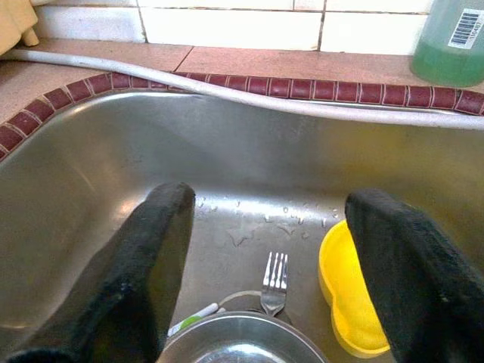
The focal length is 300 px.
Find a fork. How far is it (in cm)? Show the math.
Position in the image: (274, 282)
Edge pixels: (262, 281), (287, 285)
Span in the image = √((287 − 262)² + (285 − 281)²) = 25 px
Real span ≈ 2.5 cm
Distance from the camera = focal length × real span / span in the image = 300 × 2.5 / 25 = 30.0 cm
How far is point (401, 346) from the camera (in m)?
0.07
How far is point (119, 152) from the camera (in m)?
0.30
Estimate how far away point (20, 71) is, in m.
0.29
